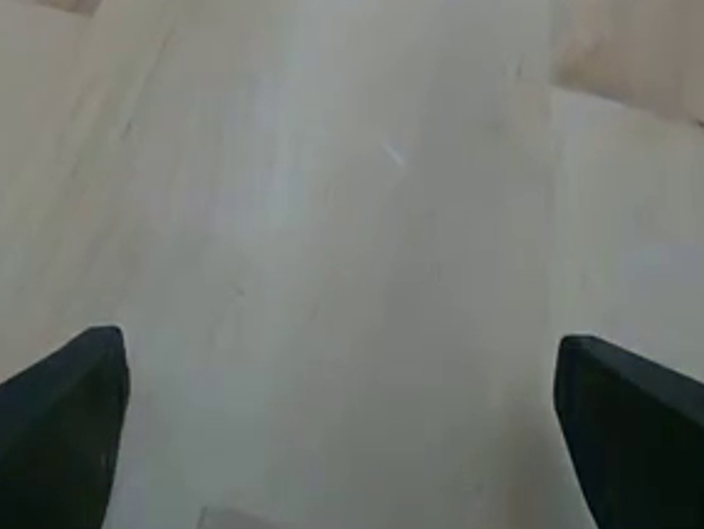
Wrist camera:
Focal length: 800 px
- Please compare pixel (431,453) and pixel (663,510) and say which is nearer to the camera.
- Pretty sure it's pixel (663,510).
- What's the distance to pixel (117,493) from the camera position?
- Roughly 10.2 centimeters.
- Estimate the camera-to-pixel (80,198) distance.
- About 12.3 centimeters from the camera.
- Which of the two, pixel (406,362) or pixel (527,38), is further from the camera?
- Pixel (527,38), it's more distant.
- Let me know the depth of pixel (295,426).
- 11.3 centimeters from the camera.
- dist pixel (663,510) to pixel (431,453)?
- My estimate is 3.5 centimeters.
